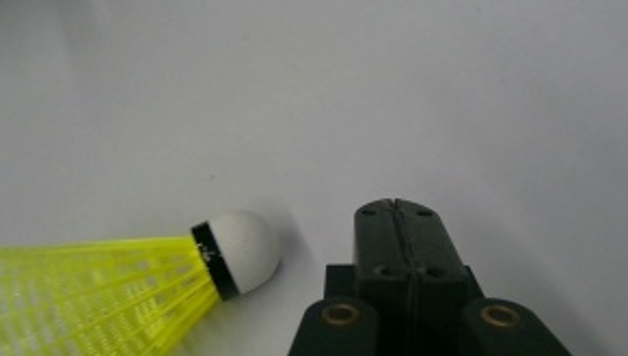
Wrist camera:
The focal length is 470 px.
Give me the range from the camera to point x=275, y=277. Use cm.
Around 16.0 cm.

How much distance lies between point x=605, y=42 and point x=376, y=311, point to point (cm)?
~14.8 cm

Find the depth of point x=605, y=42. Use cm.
Roughly 16.2 cm from the viewpoint.

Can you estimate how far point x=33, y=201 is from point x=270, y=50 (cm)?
It's about 12.6 cm.

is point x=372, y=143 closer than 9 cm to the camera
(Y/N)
N

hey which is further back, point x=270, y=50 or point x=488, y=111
My answer is point x=270, y=50.

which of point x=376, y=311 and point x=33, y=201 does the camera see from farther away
I'd go with point x=33, y=201.

